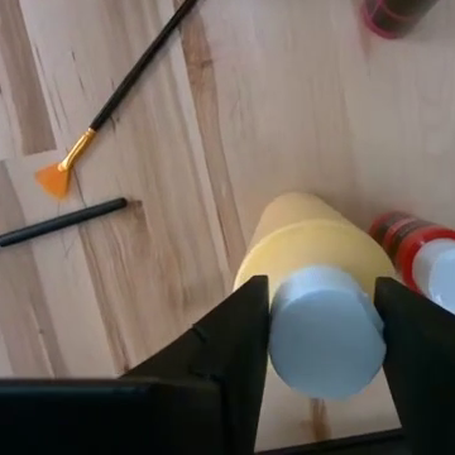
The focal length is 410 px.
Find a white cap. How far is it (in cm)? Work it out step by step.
Position in the image: (326, 341)
Opposite edges: (327, 266), (327, 397)
Size in the image = 397 − 266 = 131 px
Real size ≈ 3.1 cm
Depth = focal length × real size / size in the image = 410 × 3.1 / 131 = 9.7 cm
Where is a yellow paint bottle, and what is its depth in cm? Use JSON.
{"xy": [315, 254], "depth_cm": 12.2}
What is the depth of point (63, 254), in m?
0.255
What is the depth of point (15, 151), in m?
0.247
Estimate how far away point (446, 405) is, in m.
0.067
